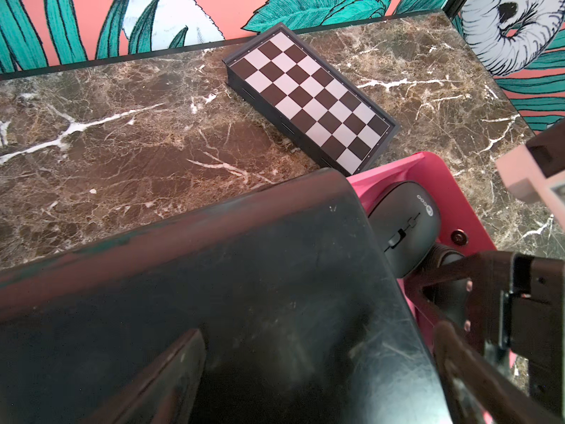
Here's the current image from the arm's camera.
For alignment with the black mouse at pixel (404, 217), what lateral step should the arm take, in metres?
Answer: right: 0.071 m
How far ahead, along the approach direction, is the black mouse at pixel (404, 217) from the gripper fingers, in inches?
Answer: ~4.1 in
